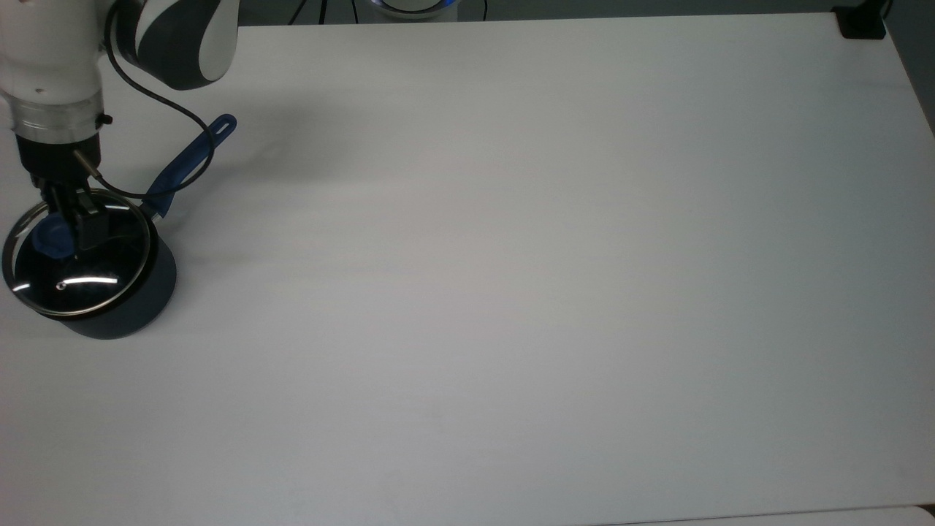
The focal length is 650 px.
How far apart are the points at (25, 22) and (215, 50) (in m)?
0.15
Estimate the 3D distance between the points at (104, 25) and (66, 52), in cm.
5.8
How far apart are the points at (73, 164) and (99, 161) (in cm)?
3.6
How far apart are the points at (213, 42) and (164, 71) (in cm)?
5.4
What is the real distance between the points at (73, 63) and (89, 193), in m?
0.16
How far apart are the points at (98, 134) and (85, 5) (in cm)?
15.3
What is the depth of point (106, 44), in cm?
63.8
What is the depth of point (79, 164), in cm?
67.0
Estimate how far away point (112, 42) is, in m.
0.63
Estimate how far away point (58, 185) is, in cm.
69.9
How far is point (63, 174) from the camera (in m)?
0.67
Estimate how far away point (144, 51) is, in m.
0.62
